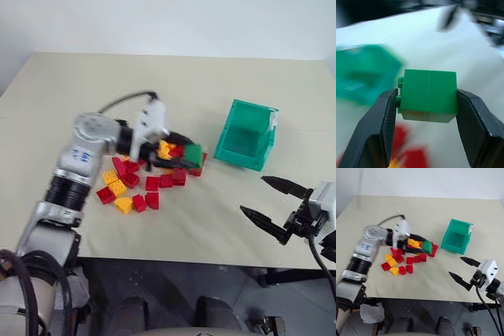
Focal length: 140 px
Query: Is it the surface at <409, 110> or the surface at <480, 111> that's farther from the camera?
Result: surface at <409, 110>
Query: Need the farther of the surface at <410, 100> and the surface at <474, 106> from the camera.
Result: surface at <410, 100>
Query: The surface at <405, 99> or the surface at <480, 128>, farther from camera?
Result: surface at <405, 99>
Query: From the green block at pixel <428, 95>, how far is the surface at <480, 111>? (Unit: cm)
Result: 4
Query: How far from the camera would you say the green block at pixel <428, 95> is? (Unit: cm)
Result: 10
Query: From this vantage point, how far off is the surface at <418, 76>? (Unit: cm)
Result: 10
